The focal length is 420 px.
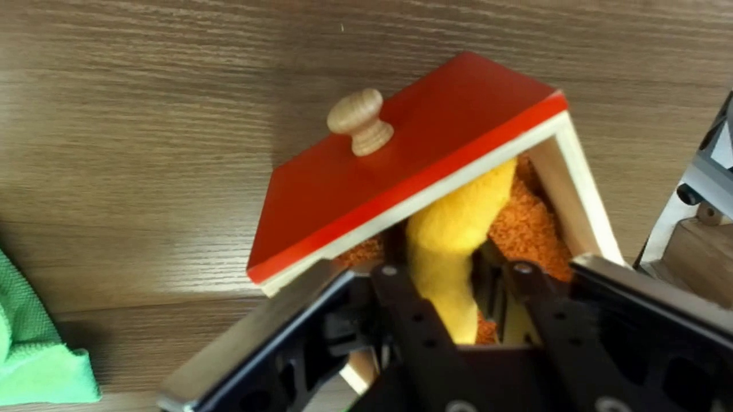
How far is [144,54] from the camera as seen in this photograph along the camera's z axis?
0.186 meters

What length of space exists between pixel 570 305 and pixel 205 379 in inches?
3.31

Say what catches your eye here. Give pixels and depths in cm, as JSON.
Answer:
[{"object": "carrot plushie", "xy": [458, 223], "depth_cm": 14.3}]

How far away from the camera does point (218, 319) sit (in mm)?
271

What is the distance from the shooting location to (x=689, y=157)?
24.7 centimetres

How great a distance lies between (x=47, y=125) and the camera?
0.645 ft

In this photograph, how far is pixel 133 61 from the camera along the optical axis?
18.8 centimetres

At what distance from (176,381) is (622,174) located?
0.256 metres

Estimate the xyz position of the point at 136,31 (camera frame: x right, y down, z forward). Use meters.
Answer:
(-0.099, -0.076, 0.182)

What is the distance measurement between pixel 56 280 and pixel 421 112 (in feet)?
0.748

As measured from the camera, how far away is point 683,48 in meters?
0.213

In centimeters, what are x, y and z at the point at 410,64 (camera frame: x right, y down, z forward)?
(2.1, -6.8, 20.2)

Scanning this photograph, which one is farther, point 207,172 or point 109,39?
point 207,172

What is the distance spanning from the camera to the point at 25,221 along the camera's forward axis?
0.724ft

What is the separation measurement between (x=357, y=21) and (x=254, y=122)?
0.224 ft

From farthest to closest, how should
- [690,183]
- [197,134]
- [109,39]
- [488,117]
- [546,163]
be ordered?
[690,183]
[197,134]
[109,39]
[546,163]
[488,117]

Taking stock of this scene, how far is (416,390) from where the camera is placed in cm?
7.5

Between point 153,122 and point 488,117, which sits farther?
point 153,122
